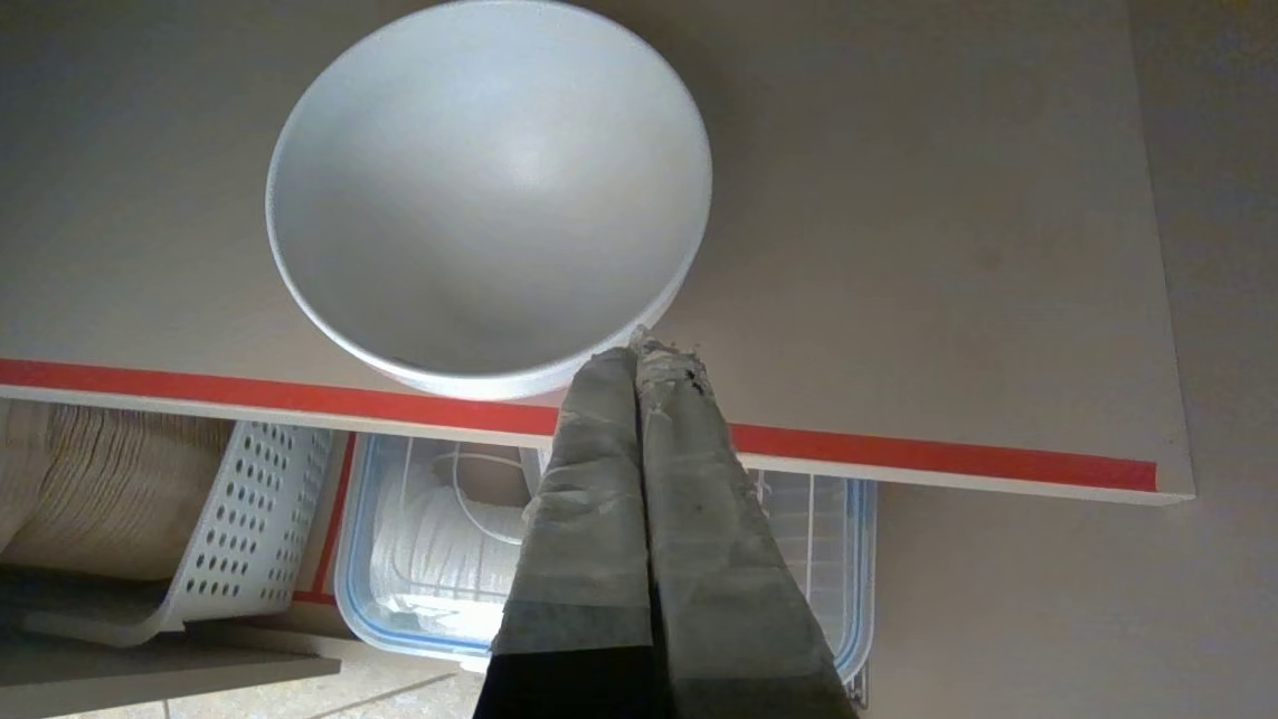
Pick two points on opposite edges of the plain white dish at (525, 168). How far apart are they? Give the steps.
True size ≈ 12.2 cm
Opposite edges: (312, 319), (669, 67)
Apparent size = √((669 - 312)² + (319 - 67)²) = 437 px
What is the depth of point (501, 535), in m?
0.431
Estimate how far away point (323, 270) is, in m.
0.194
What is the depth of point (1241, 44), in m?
0.202
